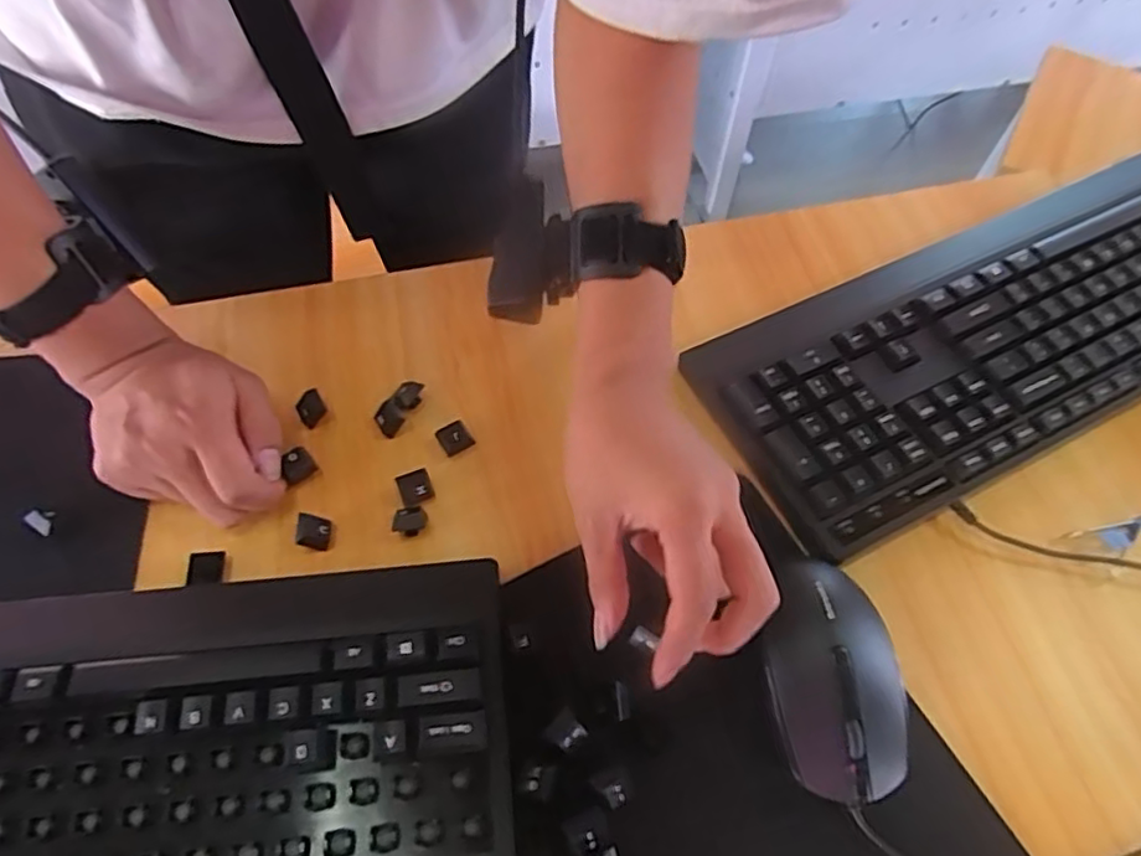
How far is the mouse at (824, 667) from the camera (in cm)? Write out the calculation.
Endpoints: (800, 559), (867, 803)
Physical span ≈ 12.0 cm
Apparent span = sqrt((867 - 800)^2 + (803 - 559)^2) = 253 px
Focal length ≈ 720 px
Depth = focal length * physical span / apparent span = 720 * 12.0 / 253 = 34.2 cm
